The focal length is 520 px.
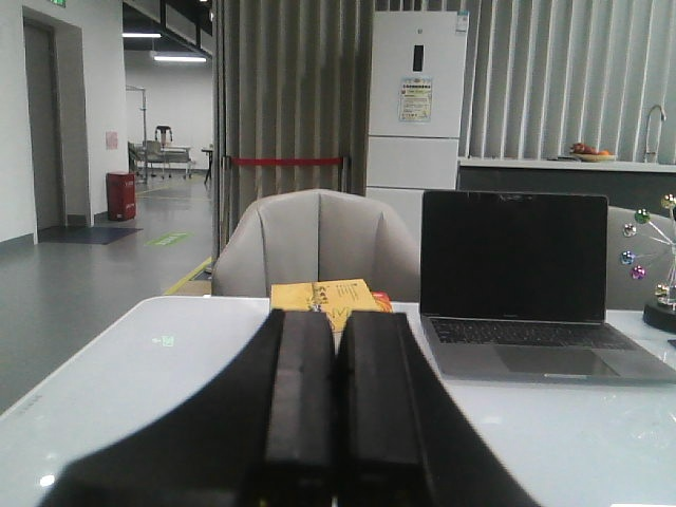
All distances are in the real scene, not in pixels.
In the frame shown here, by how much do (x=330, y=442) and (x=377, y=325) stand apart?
1.41 inches

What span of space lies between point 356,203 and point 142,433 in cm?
114.2

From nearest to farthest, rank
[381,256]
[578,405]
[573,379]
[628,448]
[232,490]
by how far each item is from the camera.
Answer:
[232,490] → [628,448] → [578,405] → [573,379] → [381,256]

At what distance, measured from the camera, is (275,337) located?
10.3cm

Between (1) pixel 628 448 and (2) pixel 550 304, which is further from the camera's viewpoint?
(2) pixel 550 304

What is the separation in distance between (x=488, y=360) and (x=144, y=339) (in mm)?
474

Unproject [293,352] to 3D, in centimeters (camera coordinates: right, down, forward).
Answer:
(-0.9, 2.3, 9.8)

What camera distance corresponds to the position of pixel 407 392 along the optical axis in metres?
0.086

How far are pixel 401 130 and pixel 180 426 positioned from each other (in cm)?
313.5

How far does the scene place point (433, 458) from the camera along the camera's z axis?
0.071 metres

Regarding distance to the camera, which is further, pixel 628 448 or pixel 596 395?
pixel 596 395

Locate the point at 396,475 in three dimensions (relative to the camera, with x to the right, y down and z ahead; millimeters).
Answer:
(8, 33, 69)

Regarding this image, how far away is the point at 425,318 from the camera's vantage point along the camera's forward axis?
0.817 meters

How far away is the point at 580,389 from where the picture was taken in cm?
61.9

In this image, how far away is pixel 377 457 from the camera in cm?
7.1

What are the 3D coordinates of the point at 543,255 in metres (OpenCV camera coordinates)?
(0.326, 0.040, 0.829)

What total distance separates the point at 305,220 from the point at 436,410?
44.31 inches

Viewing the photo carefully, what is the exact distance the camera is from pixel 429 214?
2.711 feet

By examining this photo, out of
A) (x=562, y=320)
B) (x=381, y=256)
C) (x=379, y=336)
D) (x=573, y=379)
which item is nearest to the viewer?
(x=379, y=336)

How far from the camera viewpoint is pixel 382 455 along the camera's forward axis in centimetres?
7.1

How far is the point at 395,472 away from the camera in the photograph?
0.070 metres

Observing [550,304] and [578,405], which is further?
[550,304]
